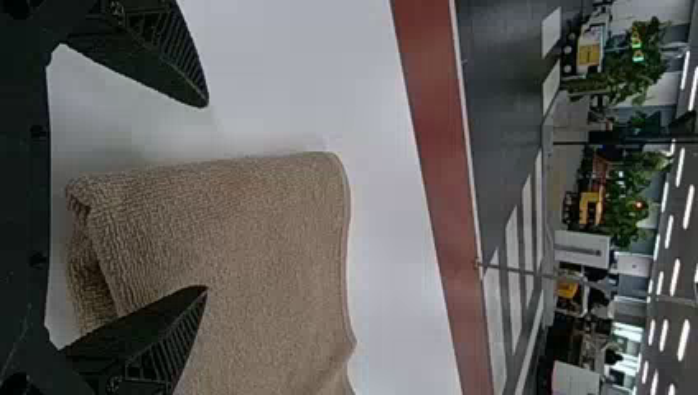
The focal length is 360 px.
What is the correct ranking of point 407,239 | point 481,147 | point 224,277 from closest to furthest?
point 224,277 → point 407,239 → point 481,147

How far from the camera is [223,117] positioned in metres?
0.23

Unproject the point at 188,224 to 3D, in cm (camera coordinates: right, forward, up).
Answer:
(-8.7, 19.3, -1.6)

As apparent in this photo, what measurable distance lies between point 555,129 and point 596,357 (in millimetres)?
4584

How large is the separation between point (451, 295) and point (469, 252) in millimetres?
499

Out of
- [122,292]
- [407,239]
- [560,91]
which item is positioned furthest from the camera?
[560,91]

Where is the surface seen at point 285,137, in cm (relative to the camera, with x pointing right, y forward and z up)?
(-4.8, 27.2, 4.5)

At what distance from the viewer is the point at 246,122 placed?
24.2cm

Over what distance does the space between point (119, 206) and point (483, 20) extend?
3589mm

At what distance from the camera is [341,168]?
30.8 centimetres

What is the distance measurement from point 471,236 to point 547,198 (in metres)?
3.78

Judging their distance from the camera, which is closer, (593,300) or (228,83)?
(228,83)

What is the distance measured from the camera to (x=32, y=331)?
0.10 meters

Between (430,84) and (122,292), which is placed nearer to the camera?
(122,292)

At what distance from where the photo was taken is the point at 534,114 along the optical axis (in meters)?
5.12

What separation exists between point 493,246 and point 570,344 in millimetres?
5107

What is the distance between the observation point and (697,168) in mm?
7917

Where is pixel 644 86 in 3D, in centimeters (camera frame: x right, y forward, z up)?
(585.0, 698.9, 217.5)

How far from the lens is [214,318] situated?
0.21 meters

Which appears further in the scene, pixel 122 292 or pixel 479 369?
pixel 479 369

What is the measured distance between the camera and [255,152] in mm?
250

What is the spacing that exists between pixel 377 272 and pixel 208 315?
215 mm

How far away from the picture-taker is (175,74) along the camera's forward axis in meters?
0.15
